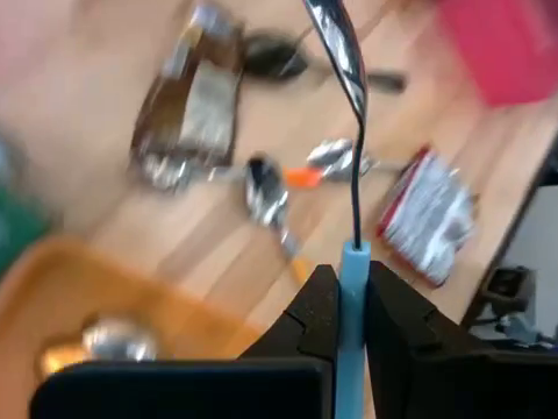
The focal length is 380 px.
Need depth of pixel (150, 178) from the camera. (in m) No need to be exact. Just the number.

0.28

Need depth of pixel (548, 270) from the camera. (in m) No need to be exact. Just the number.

1.96

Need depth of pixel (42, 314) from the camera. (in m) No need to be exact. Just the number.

0.27

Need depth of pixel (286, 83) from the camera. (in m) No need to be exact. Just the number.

0.35

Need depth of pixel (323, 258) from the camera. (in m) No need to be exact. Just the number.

0.36

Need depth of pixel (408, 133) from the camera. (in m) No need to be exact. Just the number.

0.42

